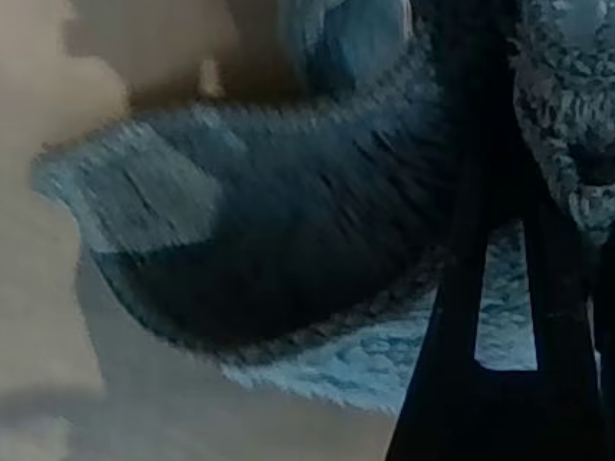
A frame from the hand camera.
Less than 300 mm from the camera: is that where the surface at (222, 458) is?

yes

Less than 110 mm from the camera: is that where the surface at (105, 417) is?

no

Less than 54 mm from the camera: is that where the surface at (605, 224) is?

no

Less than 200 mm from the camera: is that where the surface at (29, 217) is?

yes

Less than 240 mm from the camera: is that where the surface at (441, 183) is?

yes

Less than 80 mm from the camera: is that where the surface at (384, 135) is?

no

